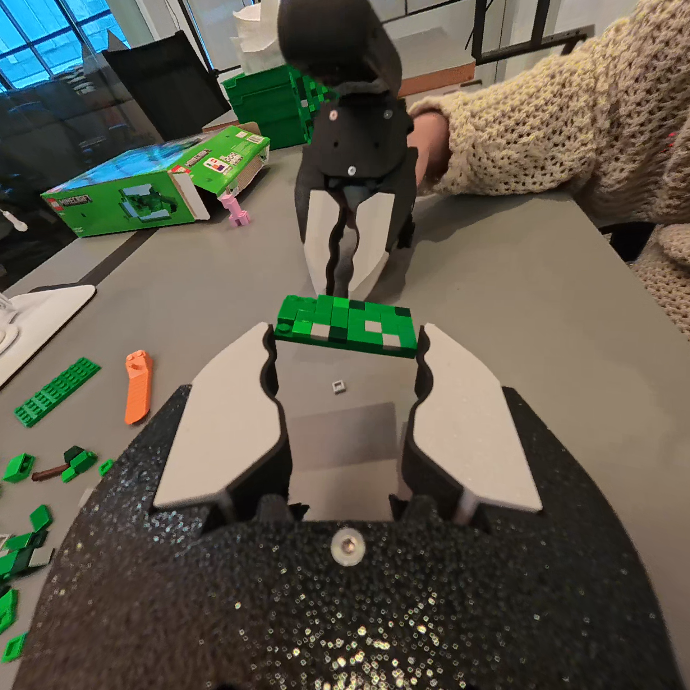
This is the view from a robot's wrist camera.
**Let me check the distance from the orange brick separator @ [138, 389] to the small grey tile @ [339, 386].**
around 0.164 metres

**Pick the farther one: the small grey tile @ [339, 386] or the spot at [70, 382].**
the spot at [70, 382]

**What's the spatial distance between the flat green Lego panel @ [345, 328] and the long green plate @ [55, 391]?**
around 0.280 metres

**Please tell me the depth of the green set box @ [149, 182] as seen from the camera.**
around 0.421 metres

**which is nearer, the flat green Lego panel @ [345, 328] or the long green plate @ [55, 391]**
the flat green Lego panel

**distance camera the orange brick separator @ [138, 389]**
around 0.231 metres

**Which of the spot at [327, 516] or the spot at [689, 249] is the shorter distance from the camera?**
the spot at [327, 516]

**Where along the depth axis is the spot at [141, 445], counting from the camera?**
around 0.071 metres

